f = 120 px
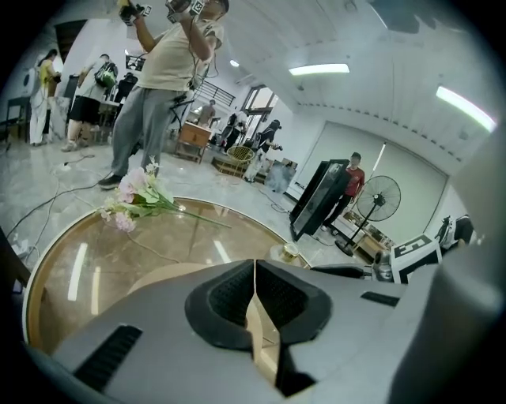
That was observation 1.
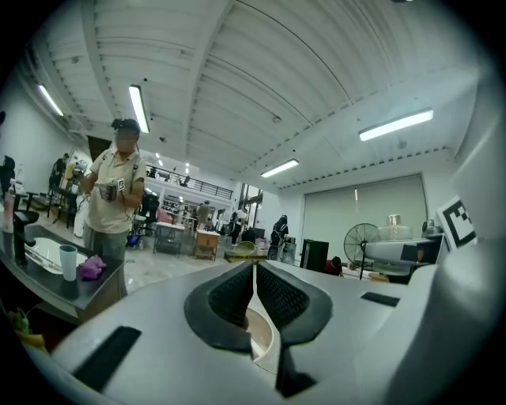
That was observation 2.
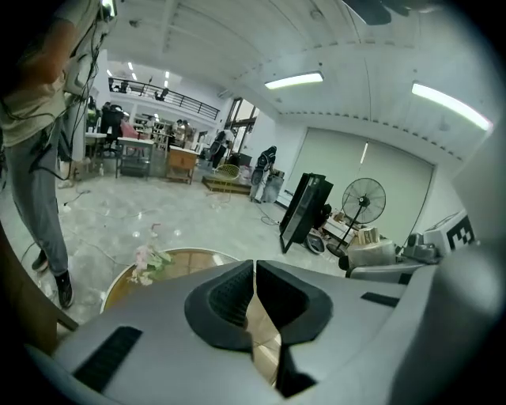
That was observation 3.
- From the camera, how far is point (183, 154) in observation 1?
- 2.28 metres
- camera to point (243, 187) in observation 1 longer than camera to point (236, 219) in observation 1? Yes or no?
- yes
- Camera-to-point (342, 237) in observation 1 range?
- 2.24 metres
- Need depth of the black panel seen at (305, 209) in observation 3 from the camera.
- 1.28 metres
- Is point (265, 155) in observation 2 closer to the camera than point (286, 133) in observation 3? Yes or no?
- yes
